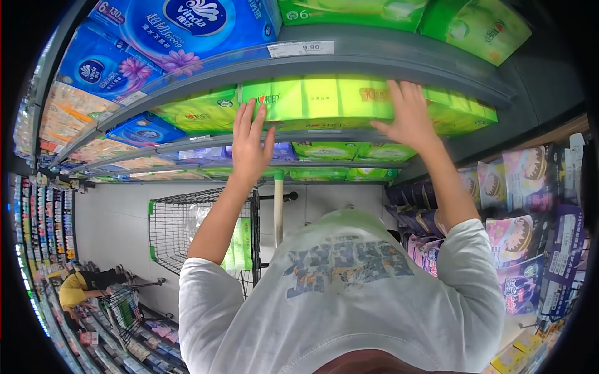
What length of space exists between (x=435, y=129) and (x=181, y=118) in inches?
29.70

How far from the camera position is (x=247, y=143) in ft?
1.05

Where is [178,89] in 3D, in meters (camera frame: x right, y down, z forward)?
(-0.289, -0.232, 0.329)

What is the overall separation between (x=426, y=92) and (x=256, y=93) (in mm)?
357

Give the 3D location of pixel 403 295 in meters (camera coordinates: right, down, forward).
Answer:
(0.122, 0.131, 0.186)

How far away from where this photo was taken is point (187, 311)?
21.0 centimetres

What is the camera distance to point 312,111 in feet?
1.10

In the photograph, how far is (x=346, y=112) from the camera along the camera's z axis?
33.0 cm

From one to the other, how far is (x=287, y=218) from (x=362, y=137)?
922mm

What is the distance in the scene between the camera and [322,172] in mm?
1181

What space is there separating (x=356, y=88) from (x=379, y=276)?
1.058 feet

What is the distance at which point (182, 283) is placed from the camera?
0.862 ft

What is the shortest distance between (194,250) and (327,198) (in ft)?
4.16

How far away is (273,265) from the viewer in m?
0.33

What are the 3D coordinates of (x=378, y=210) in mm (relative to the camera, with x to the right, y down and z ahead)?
(586, 167, 1422)

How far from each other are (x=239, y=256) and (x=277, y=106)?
756 millimetres

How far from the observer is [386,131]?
331mm

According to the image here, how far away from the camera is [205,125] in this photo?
53.6 centimetres
